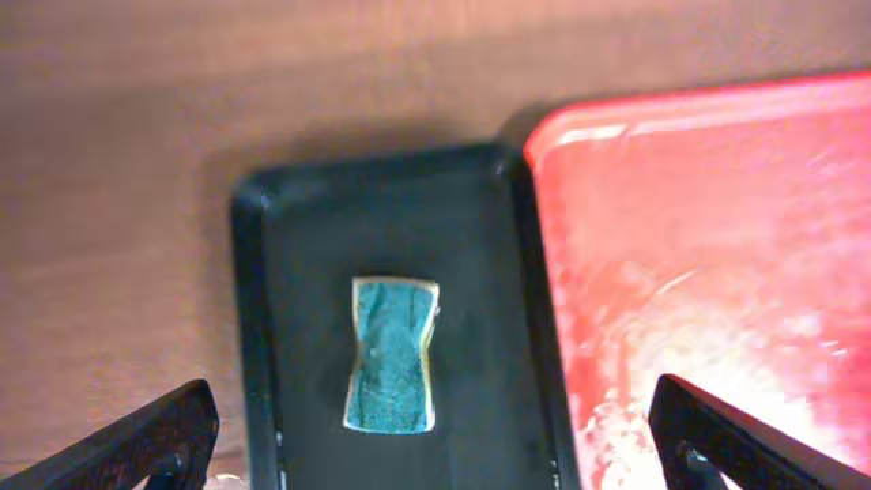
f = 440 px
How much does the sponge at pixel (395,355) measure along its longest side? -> About 94 mm
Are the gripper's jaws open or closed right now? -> They're open.
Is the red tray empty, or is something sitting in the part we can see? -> The visible part of the red tray looks empty, with just glare on its surface.
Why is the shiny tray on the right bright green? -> It's actually red, not green.
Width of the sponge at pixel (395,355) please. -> About 46 mm
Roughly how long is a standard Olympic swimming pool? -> 50 metres.
